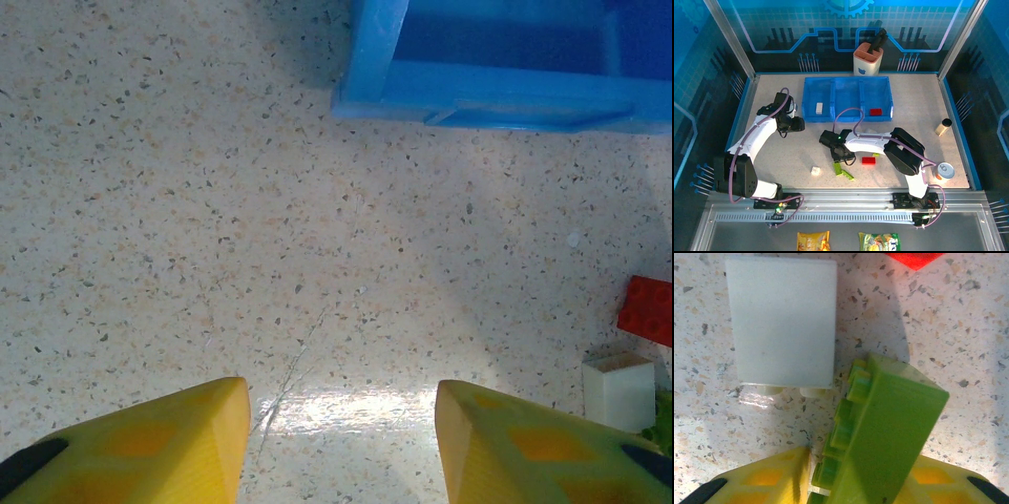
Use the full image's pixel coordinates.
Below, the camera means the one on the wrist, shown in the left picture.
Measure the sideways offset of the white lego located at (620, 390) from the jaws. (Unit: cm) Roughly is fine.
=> Right: 15 centimetres.
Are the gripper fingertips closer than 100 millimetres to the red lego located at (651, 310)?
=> Nope.
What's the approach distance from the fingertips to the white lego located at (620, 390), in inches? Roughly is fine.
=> 4 inches.
